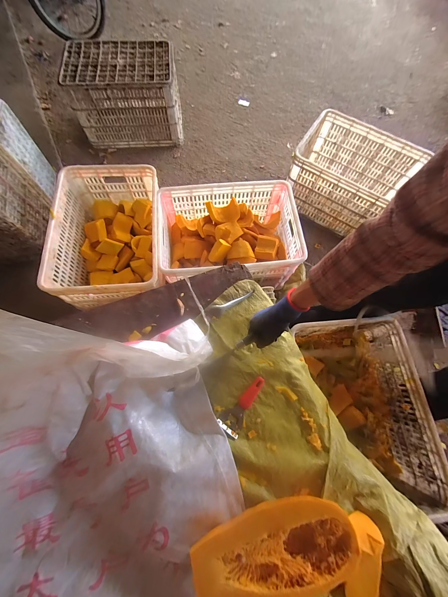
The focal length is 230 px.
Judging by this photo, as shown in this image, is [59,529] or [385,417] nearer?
[59,529]

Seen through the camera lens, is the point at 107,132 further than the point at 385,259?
Yes

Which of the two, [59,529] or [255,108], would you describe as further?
[255,108]

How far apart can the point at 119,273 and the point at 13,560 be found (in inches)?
32.08

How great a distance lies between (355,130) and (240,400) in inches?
51.45

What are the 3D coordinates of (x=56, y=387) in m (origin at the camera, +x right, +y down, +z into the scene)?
(-0.322, 0.172, 0.434)

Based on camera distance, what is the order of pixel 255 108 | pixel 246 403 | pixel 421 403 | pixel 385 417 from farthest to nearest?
pixel 255 108 → pixel 385 417 → pixel 421 403 → pixel 246 403

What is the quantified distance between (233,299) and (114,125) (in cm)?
125.6

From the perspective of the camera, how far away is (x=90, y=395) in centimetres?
49.4

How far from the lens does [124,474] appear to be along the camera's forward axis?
0.463 meters

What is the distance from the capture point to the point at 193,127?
1414 mm

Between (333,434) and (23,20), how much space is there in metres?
3.069

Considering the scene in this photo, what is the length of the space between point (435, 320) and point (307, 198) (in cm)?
73.5

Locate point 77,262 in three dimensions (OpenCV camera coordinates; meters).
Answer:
(-0.605, -0.148, 0.934)

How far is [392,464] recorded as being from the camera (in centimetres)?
79.7

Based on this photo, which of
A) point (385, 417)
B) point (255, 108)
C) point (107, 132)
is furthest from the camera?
point (255, 108)

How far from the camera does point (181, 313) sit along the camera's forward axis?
62.7 centimetres

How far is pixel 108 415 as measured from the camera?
0.486m

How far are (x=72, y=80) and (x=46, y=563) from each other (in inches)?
66.74

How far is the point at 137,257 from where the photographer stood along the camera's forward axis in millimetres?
998

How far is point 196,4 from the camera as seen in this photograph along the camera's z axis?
5.609 feet

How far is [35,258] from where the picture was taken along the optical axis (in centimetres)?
102.0

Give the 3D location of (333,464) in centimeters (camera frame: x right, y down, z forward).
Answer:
(25.9, 39.4, 53.5)
